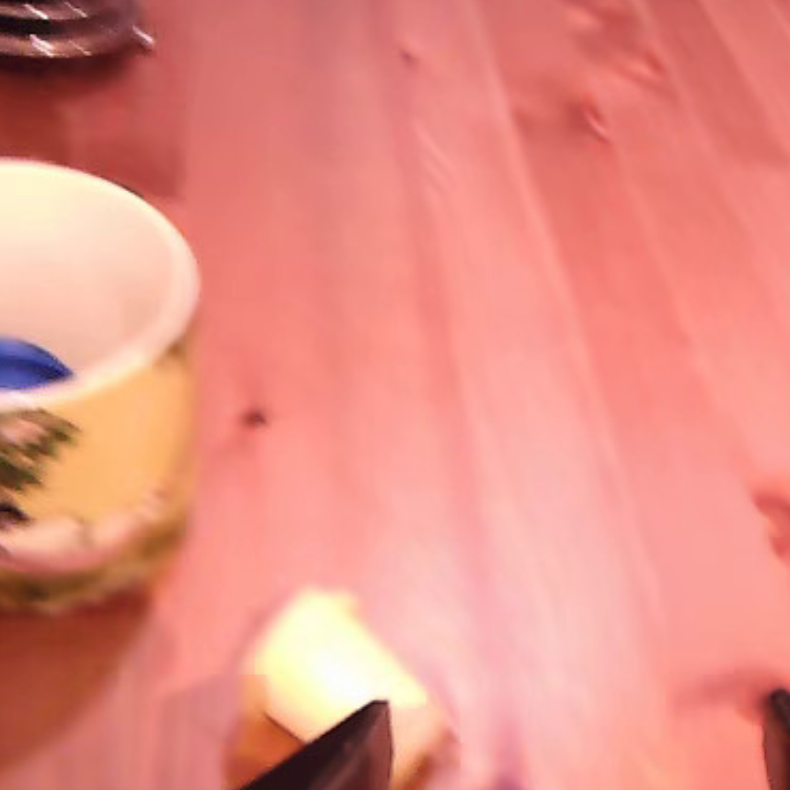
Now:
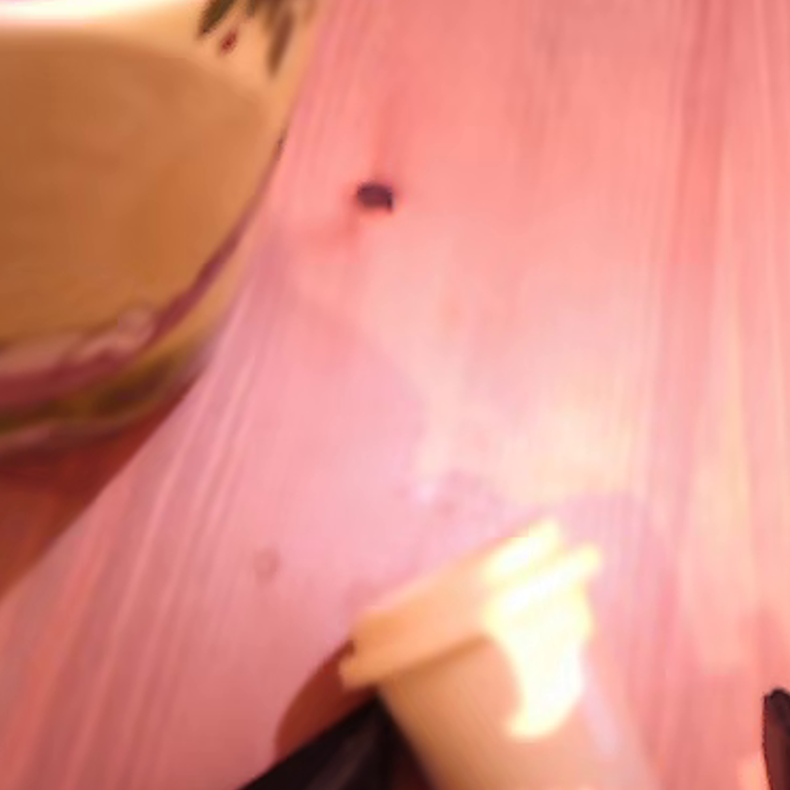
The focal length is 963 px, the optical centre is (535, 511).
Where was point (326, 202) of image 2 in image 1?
[224, 427]
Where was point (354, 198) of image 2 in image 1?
[240, 422]
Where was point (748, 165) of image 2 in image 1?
[470, 331]
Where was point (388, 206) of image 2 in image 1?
[263, 422]
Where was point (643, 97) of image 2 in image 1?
[395, 315]
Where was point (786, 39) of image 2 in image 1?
[477, 252]
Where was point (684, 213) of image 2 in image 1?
[437, 370]
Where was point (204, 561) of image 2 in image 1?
[216, 621]
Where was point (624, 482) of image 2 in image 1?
[437, 521]
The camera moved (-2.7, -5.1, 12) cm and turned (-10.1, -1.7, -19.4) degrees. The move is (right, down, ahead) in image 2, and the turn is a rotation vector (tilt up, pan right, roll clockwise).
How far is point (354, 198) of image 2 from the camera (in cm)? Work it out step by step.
In image 1: (240, 422)
Lens distortion: small
With the camera's turn undone = (240, 422) rotated by (10.1, 1.7, 19.4) degrees = (336, 158)
Parallax in y = 158 − 198 = -40 px
Pixels from centre = 158 − 511 = -353 px
Depth = (focal length × move down − pixels from centre × move ahead) ÷ parallax = (963 × (-5.1) − (-353) × 12) ÷ (-40) = (-4911.3 − (-4236)) ÷ (-40) = -675.3 ÷ (-40) = 16.9 cm
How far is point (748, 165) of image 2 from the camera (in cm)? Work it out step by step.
In image 1: (470, 331)
Lens distortion: small
With the camera's turn undone = (470, 331) rotated by (10.1, 1.7, 19.4) degrees = (592, 143)
Parallax in x = 592 − 748 = -156 px
Pixels from centre = 592 − 535 = 57 px
Depth = (focal length × move right − pixels from centre × move ahead) ÷ parallax = (963 × (-2.7) − 57 × 12) ÷ (-156) = (-2600.1 − 684) ÷ (-156) = -3284.1 ÷ (-156) = 21.1 cm
